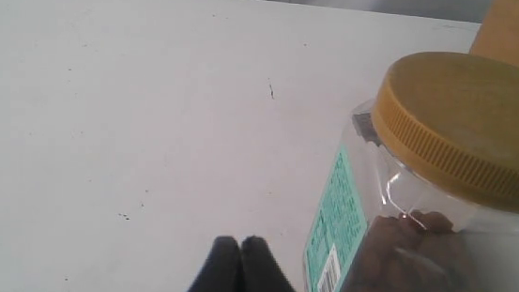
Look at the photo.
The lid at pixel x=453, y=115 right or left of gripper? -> Right
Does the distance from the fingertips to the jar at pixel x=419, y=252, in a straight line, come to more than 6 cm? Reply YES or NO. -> YES
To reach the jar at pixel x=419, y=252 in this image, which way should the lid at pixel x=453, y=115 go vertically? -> Down
